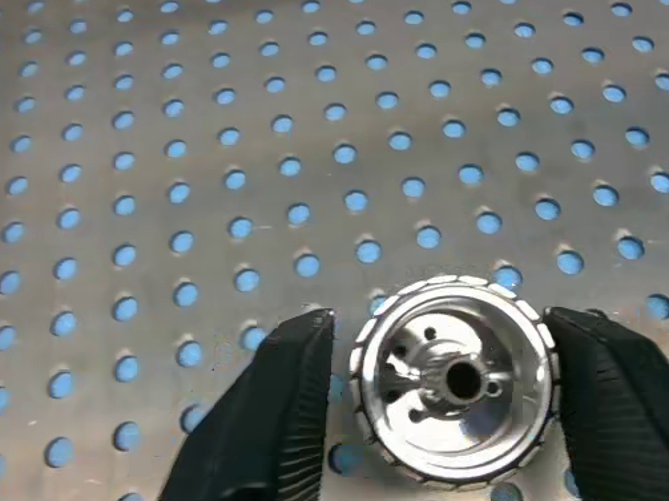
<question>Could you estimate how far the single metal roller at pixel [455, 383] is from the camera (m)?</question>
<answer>0.093 metres</answer>
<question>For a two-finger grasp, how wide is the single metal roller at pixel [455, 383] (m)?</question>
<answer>0.036 metres</answer>
